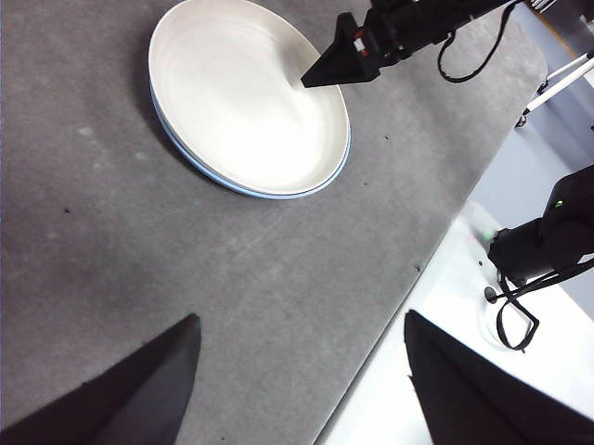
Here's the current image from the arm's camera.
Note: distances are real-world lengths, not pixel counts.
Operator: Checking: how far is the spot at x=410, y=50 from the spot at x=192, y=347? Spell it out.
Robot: Fifteen inches
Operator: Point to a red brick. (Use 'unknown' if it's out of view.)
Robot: unknown
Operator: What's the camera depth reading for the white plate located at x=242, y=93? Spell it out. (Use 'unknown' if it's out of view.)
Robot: Seventeen inches
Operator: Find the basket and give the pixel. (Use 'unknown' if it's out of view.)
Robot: unknown
